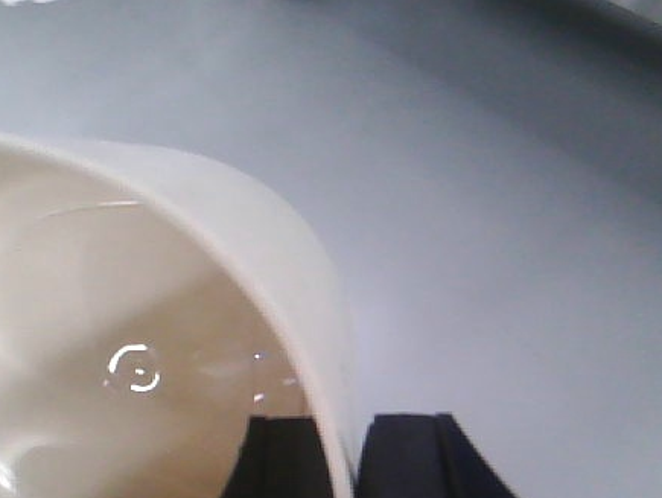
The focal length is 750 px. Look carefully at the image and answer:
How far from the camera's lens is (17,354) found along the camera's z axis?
0.664ft

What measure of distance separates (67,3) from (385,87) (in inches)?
32.68

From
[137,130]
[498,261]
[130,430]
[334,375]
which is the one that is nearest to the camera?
[334,375]

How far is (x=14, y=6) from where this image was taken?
1.86m

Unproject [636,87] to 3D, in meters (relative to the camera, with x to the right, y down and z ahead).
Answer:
(0.607, -0.320, 1.508)

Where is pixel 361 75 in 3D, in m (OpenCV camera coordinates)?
(0.065, -0.364, 1.602)

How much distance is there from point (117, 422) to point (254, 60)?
1.53 m

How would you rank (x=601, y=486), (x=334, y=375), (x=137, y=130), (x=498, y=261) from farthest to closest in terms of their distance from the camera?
1. (x=137, y=130)
2. (x=498, y=261)
3. (x=601, y=486)
4. (x=334, y=375)

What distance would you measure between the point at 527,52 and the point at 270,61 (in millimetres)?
547

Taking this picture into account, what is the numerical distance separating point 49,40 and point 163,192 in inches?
70.16

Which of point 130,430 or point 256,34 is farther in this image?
point 256,34

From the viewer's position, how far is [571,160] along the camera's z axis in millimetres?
1402

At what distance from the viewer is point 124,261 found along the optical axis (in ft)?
0.68

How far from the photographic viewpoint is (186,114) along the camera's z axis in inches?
61.94

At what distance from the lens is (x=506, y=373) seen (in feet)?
3.75

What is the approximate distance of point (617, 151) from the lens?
1406mm

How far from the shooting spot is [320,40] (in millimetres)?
1686

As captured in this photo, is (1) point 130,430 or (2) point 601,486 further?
(2) point 601,486

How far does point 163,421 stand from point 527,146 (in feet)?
4.31

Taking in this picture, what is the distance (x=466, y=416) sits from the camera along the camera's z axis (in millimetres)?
1106

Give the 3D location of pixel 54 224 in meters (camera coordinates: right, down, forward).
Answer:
(-0.071, -0.006, 0.198)

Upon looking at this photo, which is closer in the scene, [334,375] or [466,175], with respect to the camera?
[334,375]

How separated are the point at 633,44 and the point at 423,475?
1.67 m
